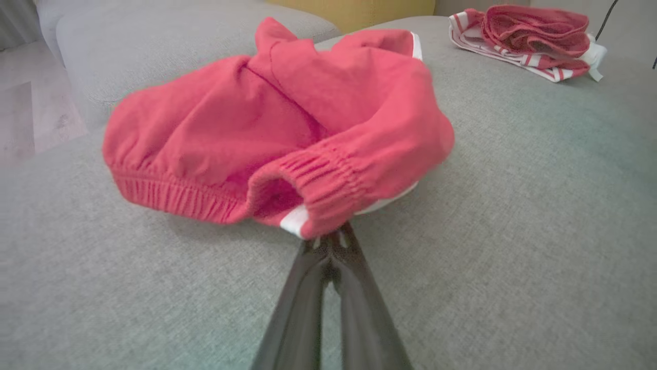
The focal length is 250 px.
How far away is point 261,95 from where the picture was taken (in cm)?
13.2

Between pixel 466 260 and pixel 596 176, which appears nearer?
pixel 466 260

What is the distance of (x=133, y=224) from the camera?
13.8 centimetres

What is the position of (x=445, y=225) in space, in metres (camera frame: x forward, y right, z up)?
(0.135, 0.063, -0.016)

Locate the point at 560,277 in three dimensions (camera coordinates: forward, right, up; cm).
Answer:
(11.9, 11.5, -4.0)

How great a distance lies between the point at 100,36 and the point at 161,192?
2.262ft

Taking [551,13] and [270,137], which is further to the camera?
[551,13]

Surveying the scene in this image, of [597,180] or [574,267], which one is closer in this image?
[574,267]

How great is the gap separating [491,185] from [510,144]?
0.05 meters

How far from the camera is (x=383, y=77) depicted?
12.7cm

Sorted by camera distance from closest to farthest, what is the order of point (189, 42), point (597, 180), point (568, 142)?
point (597, 180) → point (568, 142) → point (189, 42)

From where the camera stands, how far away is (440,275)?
0.12m

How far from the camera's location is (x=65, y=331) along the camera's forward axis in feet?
0.33

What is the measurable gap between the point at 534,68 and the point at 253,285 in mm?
354

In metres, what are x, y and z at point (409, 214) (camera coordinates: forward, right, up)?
(0.138, 0.045, -0.010)

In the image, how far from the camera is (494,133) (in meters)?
0.19

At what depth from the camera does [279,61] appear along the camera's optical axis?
0.422 feet

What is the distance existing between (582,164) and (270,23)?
0.789 ft

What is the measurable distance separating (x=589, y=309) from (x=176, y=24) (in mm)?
726

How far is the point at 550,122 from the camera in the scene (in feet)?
0.67

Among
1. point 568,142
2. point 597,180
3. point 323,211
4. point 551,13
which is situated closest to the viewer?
point 323,211

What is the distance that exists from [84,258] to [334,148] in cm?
14.3

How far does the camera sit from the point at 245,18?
1.760ft
